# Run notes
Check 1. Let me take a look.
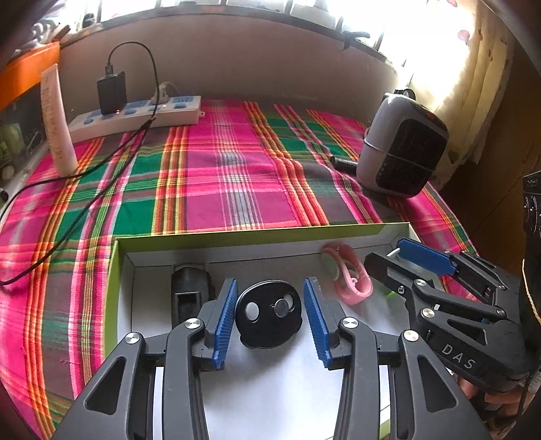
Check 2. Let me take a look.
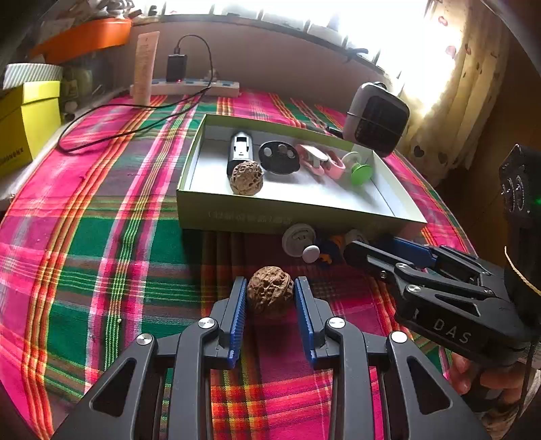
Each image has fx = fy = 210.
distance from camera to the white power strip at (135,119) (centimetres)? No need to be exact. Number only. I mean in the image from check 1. 23
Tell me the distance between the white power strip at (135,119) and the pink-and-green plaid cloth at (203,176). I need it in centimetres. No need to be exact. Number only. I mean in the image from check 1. 17
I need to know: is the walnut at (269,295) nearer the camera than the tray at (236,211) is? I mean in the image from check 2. yes
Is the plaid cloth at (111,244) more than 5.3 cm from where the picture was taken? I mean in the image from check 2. yes
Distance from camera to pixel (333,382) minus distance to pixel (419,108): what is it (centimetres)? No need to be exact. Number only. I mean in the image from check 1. -5
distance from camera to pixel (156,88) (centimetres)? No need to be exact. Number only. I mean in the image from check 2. 32
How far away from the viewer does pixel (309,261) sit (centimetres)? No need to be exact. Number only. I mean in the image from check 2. 13
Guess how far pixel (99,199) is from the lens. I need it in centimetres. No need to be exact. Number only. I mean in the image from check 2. 14
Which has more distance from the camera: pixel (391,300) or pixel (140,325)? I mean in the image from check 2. pixel (391,300)
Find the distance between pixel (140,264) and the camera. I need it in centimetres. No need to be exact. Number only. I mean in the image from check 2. 12
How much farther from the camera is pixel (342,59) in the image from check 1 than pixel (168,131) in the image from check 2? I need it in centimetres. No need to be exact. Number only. 13
